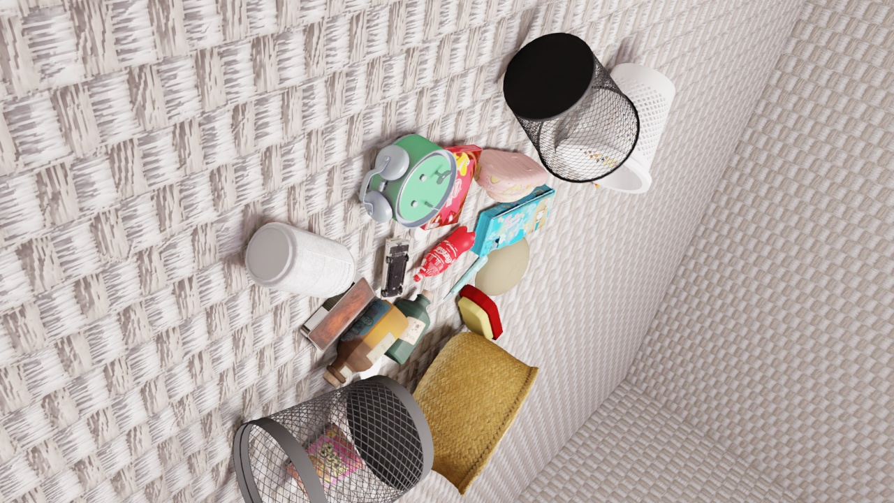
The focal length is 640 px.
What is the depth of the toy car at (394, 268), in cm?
100.8
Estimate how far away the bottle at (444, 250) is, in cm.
111.2
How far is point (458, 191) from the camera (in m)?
0.988
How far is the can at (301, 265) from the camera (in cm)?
79.6
